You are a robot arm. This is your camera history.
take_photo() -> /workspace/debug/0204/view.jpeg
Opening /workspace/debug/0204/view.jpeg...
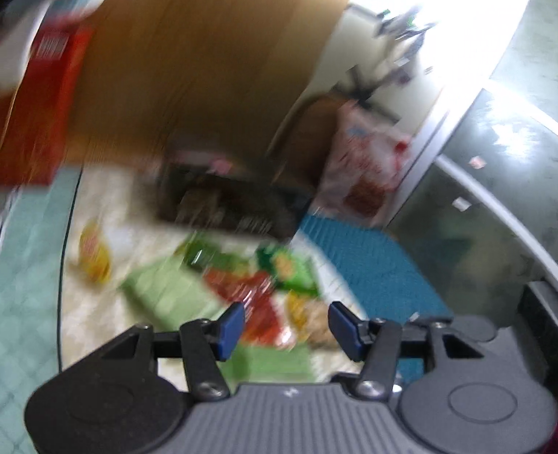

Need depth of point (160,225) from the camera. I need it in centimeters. Looks like 29.1 cm.
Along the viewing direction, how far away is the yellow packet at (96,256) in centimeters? Roughly 18.5 cm.
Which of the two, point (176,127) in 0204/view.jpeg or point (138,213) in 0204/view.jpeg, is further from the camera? Point (176,127) in 0204/view.jpeg, by depth.
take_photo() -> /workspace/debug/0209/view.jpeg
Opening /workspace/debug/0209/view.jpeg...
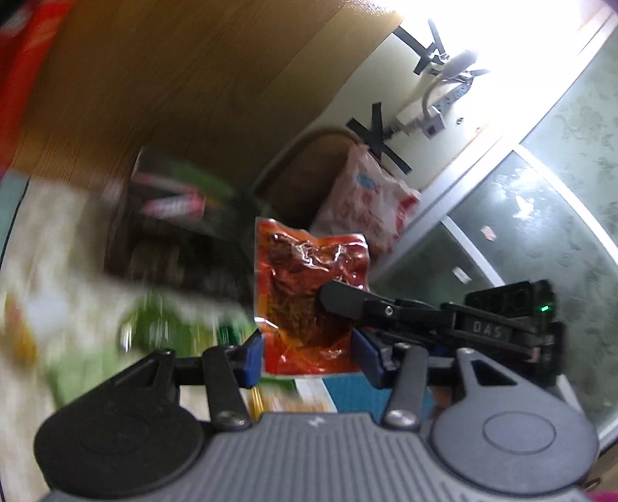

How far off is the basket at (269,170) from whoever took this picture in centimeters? It's roughly 41.5 cm from the lens.
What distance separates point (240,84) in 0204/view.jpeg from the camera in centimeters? That's 37.7 cm.
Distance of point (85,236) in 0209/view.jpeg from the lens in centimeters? The depth is 20.7 cm.
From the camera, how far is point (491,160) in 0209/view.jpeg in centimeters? Somewhere near 55.5 cm.
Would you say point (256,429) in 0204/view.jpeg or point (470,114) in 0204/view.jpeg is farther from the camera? I think point (470,114) in 0204/view.jpeg.
